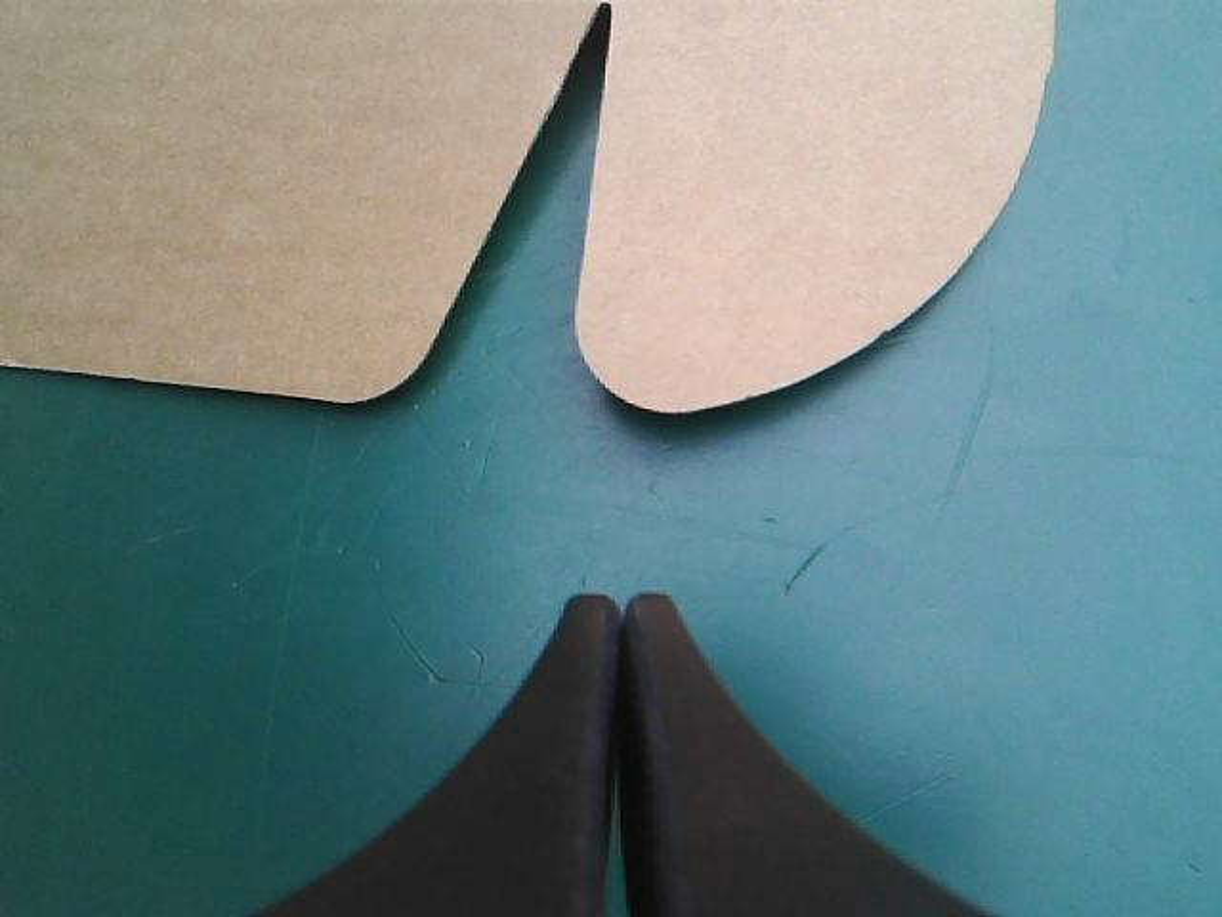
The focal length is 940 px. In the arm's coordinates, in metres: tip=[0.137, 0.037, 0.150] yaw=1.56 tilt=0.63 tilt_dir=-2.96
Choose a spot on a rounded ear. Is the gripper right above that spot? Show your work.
Rounded ear: pixel (808, 161)
Going straight down, the gripper lands at: (660, 661)
Gap right in the picture ≈ 0.033 m
Gap up in the picture ≈ 0.106 m
Picture right, in the arm's axes = (cos(yaw), sin(yaw)) = (cos(1.56), sin(1.56)) = (0.011, 1.000)
Picture up, in the arm's axes = (-sin(yaw), cos(yaw)) = (-1.000, 0.011)
Move = gap right × picture right + gap up × picture up = 0.033 × (0.011, 1.000) + 0.106 × (-1.000, 0.011) = (-0.106, 0.034) m
Target = tip + move = (0.137, 0.037) + (-0.106, 0.034) = (0.031, 0.071) m
Length of the move = √((-0.106)² + 0.034²) = 0.111 m
Lined up (within 0.02 m)? 0.111 ≥ 0.02, so no
